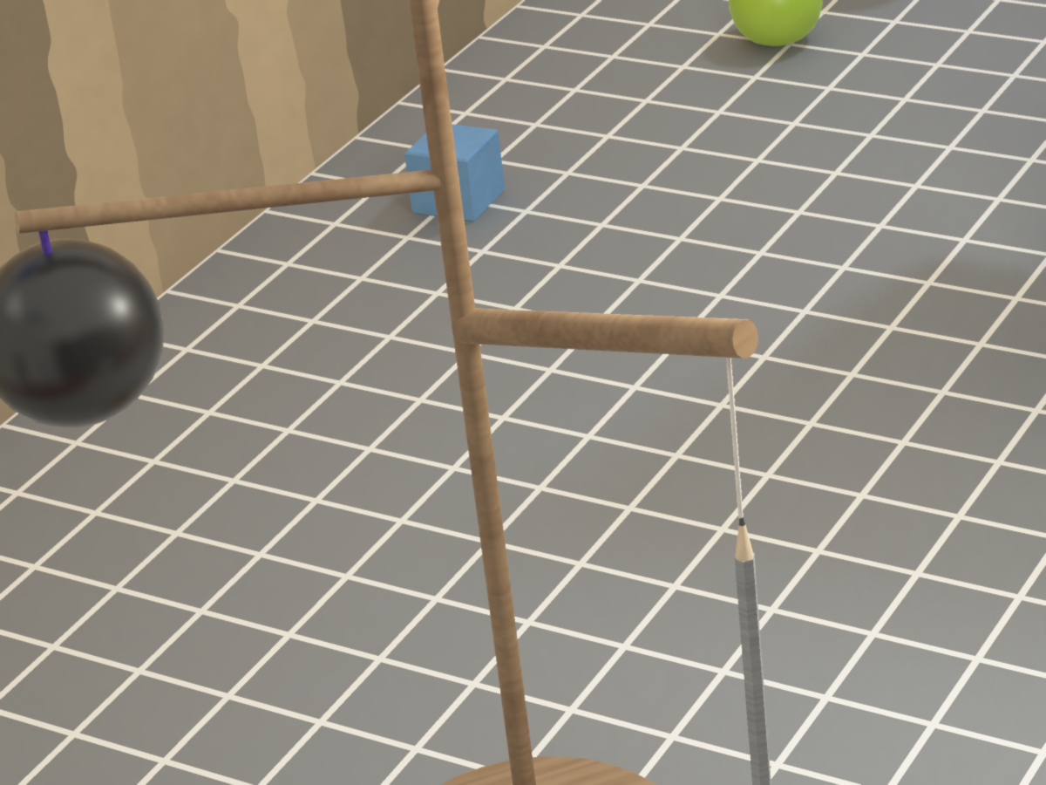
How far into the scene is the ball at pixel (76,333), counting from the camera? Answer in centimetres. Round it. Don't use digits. one hundred one centimetres
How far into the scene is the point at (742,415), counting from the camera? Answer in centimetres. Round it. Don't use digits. one hundred fifty-three centimetres
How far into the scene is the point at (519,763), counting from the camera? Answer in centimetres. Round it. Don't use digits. one hundred nineteen centimetres
